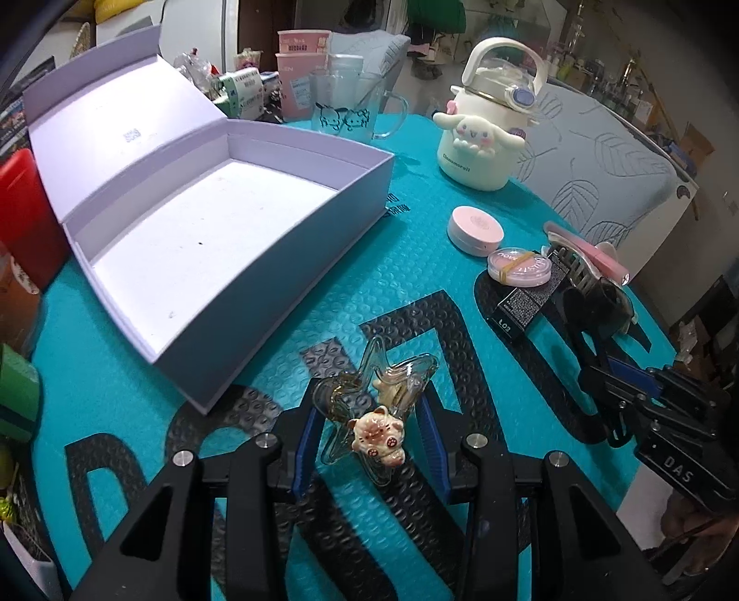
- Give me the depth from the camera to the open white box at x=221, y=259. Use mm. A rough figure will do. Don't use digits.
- One hundred ninety-two millimetres
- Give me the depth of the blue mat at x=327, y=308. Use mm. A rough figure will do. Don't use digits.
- One hundred eighty-one millimetres
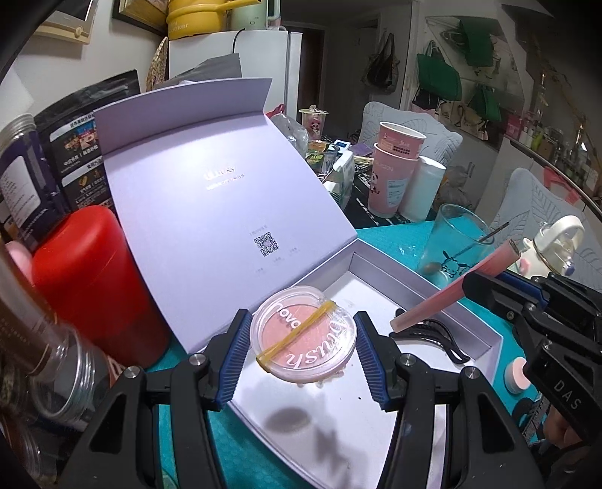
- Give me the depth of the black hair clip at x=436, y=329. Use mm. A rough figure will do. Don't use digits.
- Two hundred twenty-four millimetres
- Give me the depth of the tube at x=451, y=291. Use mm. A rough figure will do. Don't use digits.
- One hundred twenty-three millimetres
